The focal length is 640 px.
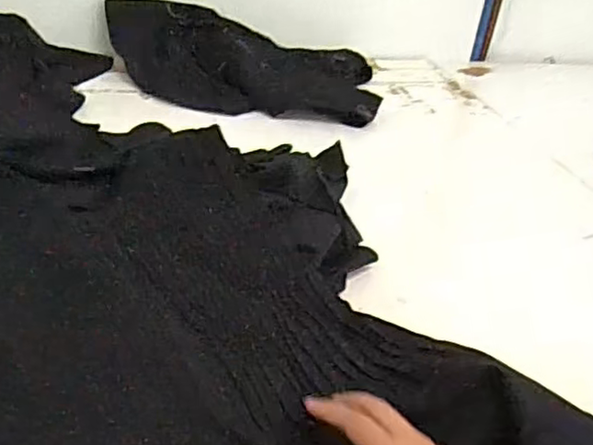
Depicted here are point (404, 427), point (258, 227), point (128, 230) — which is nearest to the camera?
point (404, 427)

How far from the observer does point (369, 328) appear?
546 mm

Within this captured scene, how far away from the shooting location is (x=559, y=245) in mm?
862

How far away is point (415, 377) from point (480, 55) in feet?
3.381

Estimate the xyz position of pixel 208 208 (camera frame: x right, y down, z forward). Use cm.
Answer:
(-8.7, -1.4, 60.6)

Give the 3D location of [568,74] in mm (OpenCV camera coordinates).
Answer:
(544, -303, 1358)

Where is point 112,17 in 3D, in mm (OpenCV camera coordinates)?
(-336, -374, 1112)

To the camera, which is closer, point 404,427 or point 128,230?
point 404,427

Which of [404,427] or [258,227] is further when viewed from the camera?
[258,227]

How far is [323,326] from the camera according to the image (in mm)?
535

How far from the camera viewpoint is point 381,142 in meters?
1.050

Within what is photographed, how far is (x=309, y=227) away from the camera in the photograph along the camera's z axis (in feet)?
2.067

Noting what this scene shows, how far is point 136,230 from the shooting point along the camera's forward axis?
0.548 metres

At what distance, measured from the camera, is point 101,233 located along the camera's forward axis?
1.760 ft

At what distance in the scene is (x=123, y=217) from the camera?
56.1cm

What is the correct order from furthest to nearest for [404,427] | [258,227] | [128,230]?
[258,227], [128,230], [404,427]

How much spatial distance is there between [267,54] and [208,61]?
11.1 centimetres

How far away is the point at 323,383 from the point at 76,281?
20.0cm

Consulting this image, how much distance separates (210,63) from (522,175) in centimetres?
52.4

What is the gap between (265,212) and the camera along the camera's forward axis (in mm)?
626

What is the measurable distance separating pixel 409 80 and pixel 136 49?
512 mm
